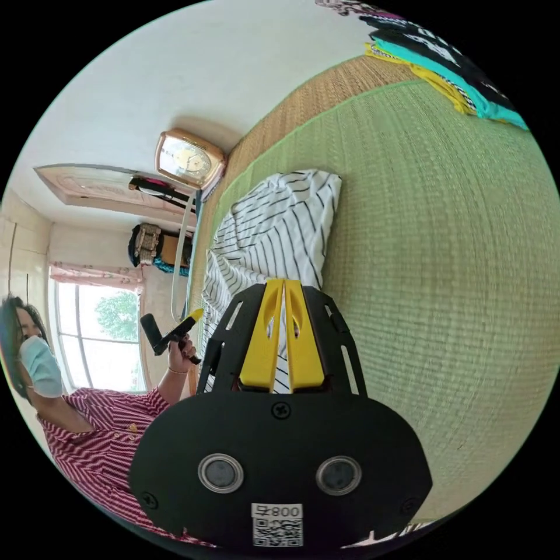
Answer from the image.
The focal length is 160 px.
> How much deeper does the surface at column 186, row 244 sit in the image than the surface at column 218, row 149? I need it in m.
~1.311 meters
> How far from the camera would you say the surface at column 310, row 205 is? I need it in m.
~0.223 meters
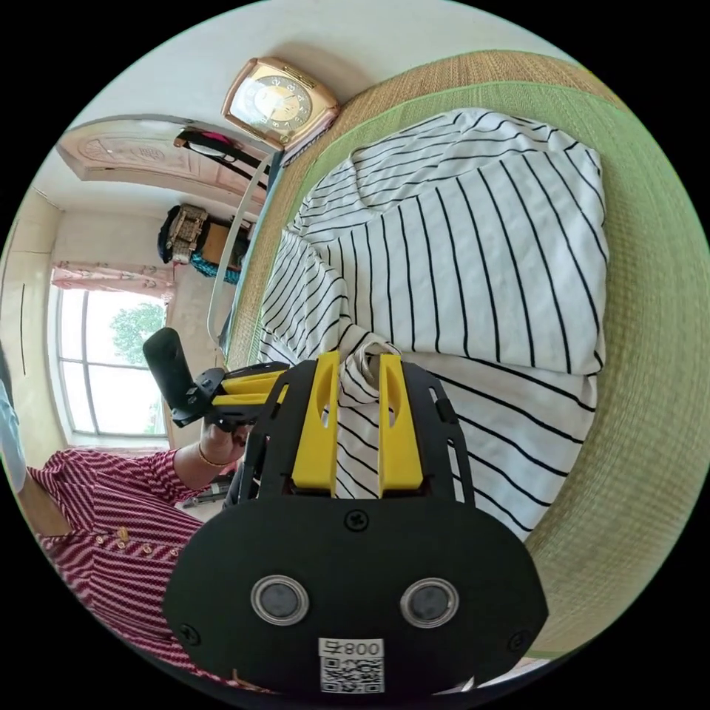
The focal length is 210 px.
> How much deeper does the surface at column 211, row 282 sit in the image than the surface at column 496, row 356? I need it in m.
~1.850 meters
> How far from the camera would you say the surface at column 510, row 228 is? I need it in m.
~0.111 meters
